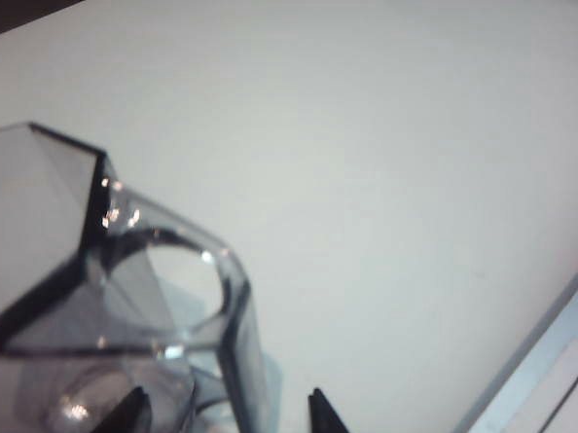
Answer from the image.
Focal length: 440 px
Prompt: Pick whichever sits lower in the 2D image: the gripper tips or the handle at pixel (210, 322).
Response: The gripper tips

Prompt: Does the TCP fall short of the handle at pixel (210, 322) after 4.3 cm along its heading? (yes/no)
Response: Yes

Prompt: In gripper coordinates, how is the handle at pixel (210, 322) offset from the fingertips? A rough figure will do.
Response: Left: 2 cm, down: 5 cm, forward: 8 cm

